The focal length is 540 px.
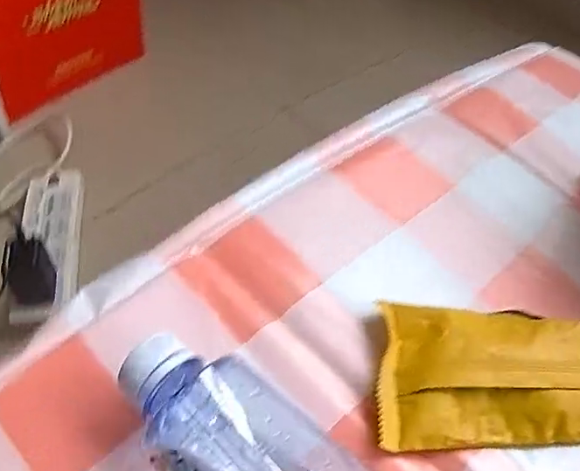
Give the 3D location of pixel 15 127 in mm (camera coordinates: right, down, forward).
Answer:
(-415, -179, 734)

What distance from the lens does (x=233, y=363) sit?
8.10 inches

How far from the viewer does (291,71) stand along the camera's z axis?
2.813ft

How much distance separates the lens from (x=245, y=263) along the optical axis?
0.277m

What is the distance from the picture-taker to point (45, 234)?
1.899ft

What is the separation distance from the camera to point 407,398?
8.99 inches

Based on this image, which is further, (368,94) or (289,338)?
(368,94)

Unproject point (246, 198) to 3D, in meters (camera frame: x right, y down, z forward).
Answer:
(-0.025, -0.021, 0.304)

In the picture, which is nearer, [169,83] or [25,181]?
[25,181]

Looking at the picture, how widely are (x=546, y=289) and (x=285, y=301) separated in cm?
14.9

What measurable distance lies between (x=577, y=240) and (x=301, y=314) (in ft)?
0.607

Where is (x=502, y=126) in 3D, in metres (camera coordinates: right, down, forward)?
(0.152, -0.085, 0.370)

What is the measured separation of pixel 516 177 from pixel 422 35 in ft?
2.418

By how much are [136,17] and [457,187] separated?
66.5cm

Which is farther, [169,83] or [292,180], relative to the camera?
[169,83]

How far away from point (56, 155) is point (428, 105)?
530 mm

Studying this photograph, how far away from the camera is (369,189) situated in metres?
0.317

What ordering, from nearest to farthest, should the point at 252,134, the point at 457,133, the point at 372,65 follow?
the point at 457,133, the point at 252,134, the point at 372,65

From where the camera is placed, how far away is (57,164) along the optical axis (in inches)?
26.33

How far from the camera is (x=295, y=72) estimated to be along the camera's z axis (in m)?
0.855

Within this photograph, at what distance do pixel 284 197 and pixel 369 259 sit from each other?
0.062 m

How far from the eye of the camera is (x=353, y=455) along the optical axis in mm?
217

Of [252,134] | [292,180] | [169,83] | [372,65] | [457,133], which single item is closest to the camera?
[292,180]
